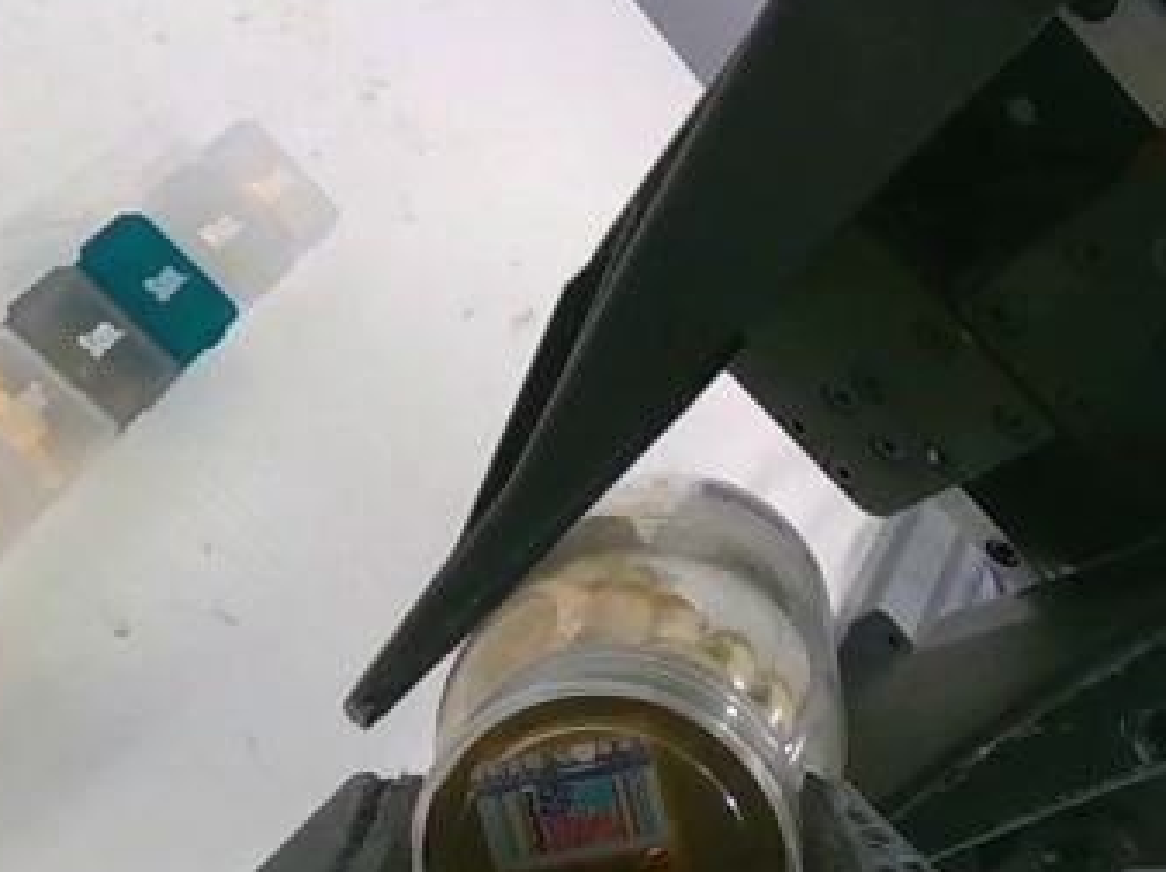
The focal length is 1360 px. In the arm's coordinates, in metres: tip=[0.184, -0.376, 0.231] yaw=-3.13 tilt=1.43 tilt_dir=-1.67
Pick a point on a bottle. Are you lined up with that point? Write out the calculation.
Bottle: at (638, 714)
Where the gripper would land if lowered vertically: (614, 803)
Gap right in the image ≈ -0.011 m
Gap up in the image ≈ 0.001 m
Image right, in the arm's axes = (cos(yaw), sin(yaw)) = (cos(-3.13), sin(-3.13)) = (-1.000, -0.012)
Image up, in the arm's axes = (-sin(yaw), cos(yaw)) = (0.012, -1.000)
Move = gap right · image right + gap up · image up = -0.011 · (-1.000, -0.012) + 0.001 · (0.012, -1.000) = (0.011, -0.001) m
Target = tip + move = (0.184, -0.376) + (0.011, -0.001) = (0.195, -0.377) m
Distance to move = √(0.011² + (-0.001)²) = 0.011 m
Lined up (within 0.02 m)? 0.011 < 0.02, so yes
